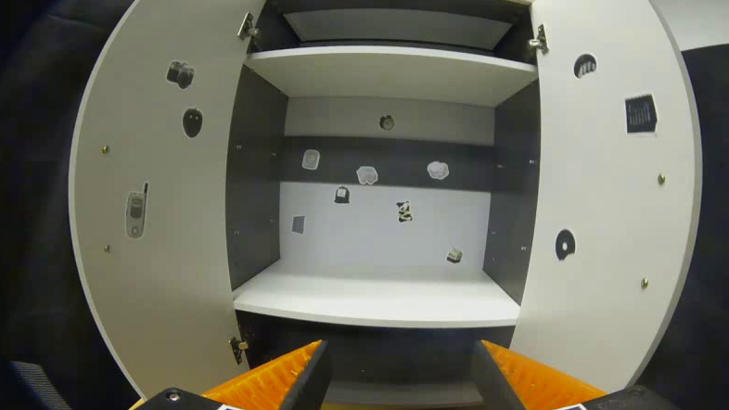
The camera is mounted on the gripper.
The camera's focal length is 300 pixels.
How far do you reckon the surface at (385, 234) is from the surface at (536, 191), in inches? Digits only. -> 13.7
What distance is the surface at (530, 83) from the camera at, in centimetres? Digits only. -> 41.0
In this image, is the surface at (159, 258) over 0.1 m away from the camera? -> yes
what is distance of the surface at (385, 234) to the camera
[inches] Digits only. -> 25.5
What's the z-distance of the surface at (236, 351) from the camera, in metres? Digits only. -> 0.395
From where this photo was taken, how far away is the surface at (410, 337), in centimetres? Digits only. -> 61.0
